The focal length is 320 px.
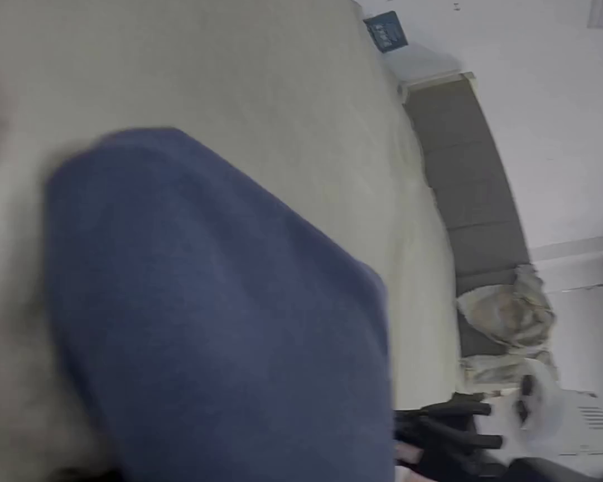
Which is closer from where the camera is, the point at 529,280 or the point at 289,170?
the point at 289,170

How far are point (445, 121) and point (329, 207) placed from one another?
1085 millimetres

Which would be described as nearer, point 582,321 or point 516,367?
point 516,367

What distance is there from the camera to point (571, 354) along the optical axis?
2394 mm

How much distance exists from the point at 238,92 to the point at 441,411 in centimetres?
24.7

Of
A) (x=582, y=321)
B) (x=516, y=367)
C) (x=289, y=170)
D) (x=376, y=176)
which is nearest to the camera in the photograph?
(x=289, y=170)

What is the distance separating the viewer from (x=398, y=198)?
0.484 m

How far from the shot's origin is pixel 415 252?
520 millimetres

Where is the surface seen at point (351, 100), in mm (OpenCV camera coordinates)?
(56, -175, 369)

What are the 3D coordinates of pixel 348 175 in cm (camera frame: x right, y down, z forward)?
(4.2, -6.1, 29.1)

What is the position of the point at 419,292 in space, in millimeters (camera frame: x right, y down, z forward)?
(191, 80, 487)

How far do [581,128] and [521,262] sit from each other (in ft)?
4.431

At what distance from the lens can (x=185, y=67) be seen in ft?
0.399

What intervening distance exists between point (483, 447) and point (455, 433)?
2.2 cm

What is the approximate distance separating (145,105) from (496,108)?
1746mm

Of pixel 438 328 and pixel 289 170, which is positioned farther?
pixel 438 328

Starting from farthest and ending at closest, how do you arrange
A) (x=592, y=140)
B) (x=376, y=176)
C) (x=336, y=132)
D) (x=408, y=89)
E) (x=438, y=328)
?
(x=592, y=140), (x=408, y=89), (x=438, y=328), (x=376, y=176), (x=336, y=132)

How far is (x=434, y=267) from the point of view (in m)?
0.701

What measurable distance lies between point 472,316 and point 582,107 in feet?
4.823

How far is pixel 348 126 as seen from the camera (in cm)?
33.3

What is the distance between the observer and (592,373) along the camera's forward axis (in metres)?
2.208

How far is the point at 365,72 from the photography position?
0.526m

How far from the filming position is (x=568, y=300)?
2585mm
